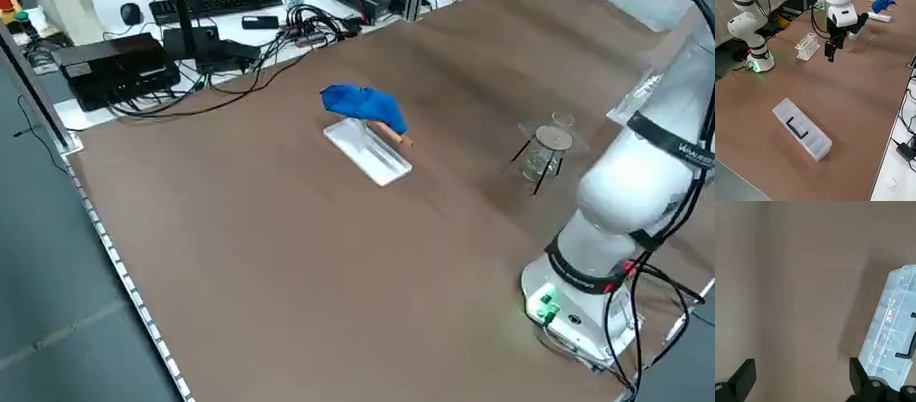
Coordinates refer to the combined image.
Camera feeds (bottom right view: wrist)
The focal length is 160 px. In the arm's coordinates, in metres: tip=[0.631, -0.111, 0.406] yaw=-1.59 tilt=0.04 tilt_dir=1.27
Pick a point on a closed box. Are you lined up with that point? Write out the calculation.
Closed box: pixel (899, 327)
Spot straight below the gripper: (815, 306)
Offset right in the image: about 0.249 m
Offset up in the image: about -0.054 m
Image right, in the arm's axes = (cos(yaw), sin(yaw)) = (cos(-1.59), sin(-1.59)) = (-0.019, -1.000)
Image up, in the arm's axes = (-sin(yaw), cos(yaw)) = (1.000, -0.019)
Move = offset right * image right + offset up * image up = 0.249 * (-0.019, -1.000) + (-0.054) * (1.000, -0.019) = (-0.059, -0.248) m
Target = tip + move = (0.631, -0.111) + (-0.059, -0.248) = (0.572, -0.359) m
Distance to move = sqrt((-0.059)^2 + (-0.248)^2) = 0.255 m
Lined up (within 0.02 m)? 0.255 >= 0.02, so no
